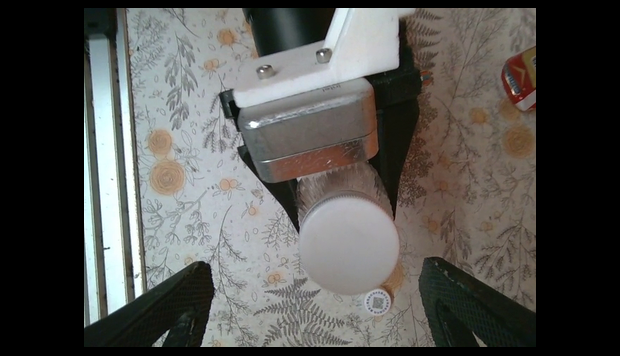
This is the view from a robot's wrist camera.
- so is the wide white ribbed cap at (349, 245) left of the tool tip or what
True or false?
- false
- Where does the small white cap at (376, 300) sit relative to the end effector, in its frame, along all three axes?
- 6.8 centimetres to the right; 17.5 centimetres down; 13.1 centimetres forward
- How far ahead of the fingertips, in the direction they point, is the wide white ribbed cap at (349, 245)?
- 0.8 centimetres
